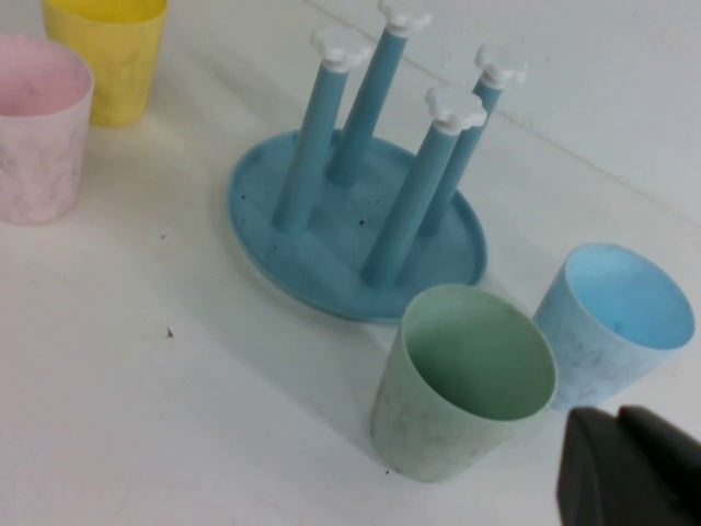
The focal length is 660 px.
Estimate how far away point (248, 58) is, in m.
0.575
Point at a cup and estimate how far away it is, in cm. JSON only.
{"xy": [466, 384], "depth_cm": 36.2}
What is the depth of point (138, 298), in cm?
37.8
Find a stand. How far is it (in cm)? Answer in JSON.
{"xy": [362, 225], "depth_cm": 47.5}
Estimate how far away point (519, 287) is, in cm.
48.4
